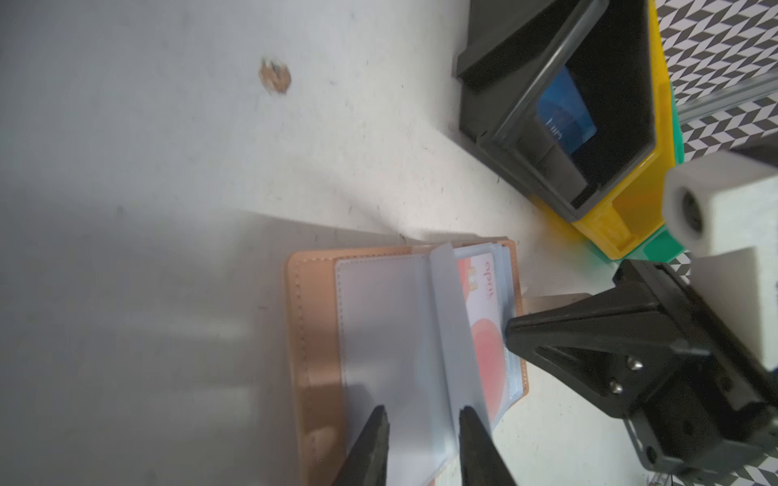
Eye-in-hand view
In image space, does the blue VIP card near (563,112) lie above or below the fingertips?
above
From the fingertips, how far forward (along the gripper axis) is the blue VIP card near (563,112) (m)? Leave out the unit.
0.129
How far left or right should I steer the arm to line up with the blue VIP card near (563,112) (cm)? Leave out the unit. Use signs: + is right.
9.5
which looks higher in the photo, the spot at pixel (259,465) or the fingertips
the fingertips
